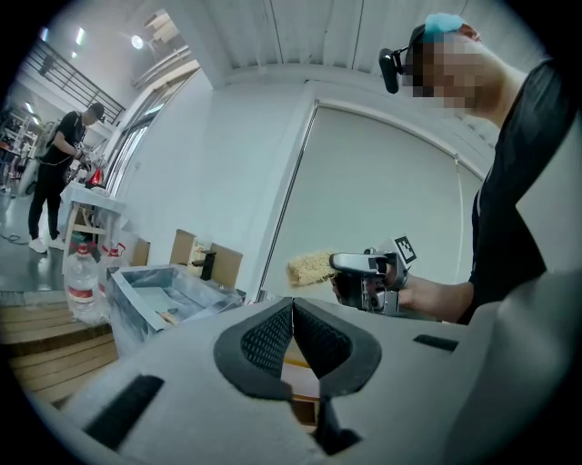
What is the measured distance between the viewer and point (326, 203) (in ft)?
3.35

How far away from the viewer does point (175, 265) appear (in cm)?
69.6

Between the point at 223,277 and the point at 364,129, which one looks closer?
the point at 223,277

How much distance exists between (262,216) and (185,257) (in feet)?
2.12

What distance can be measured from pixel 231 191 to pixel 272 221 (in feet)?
1.16

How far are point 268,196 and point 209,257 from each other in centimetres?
50.0

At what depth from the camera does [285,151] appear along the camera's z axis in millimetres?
859

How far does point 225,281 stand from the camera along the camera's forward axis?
76.1cm

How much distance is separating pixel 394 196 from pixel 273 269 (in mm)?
1150

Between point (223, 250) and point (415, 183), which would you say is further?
point (415, 183)

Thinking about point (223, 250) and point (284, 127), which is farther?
point (284, 127)

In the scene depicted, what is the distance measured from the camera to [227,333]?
0.06m

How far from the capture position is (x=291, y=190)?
3.485 feet

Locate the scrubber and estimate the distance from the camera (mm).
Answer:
[310,267], 207 mm

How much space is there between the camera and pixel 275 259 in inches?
39.79

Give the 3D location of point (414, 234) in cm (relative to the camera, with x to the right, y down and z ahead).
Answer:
(102.3, 3.2, 91.5)

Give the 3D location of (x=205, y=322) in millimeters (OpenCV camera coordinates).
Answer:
(-49, 53, 63)

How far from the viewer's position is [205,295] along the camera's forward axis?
2.032ft
